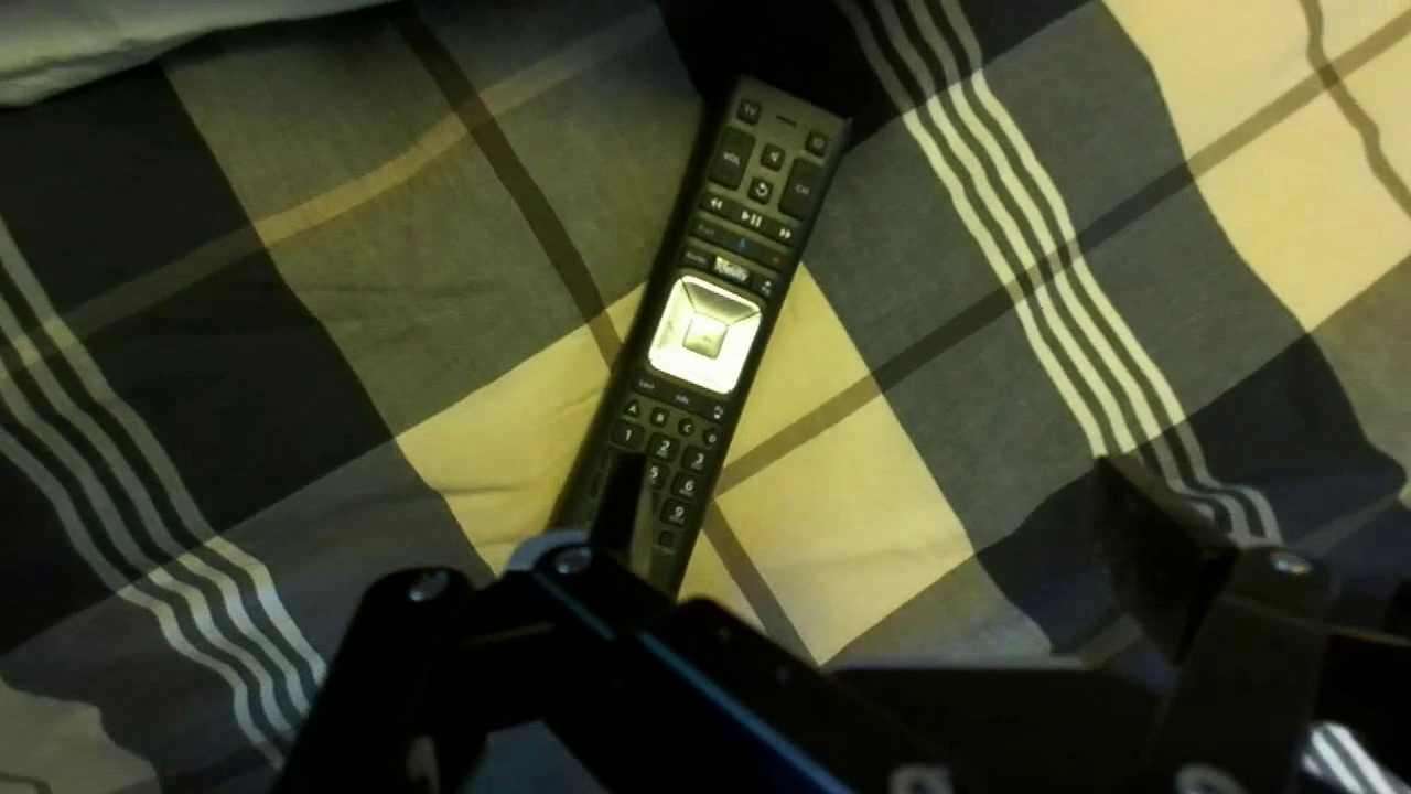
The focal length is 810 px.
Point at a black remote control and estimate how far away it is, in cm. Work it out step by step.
Pixel: (722, 274)
Endpoints: (639, 309), (761, 354)
Apparent size = √((761 − 639)² + (354 − 309)²) = 130 px
Actual size ≈ 4.5 cm
Distance from the camera = focal length × actual size / apparent size = 810 × 4.5 / 130 = 28.0 cm
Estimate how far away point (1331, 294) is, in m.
0.330
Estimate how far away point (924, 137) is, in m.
0.302
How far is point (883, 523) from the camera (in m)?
0.301
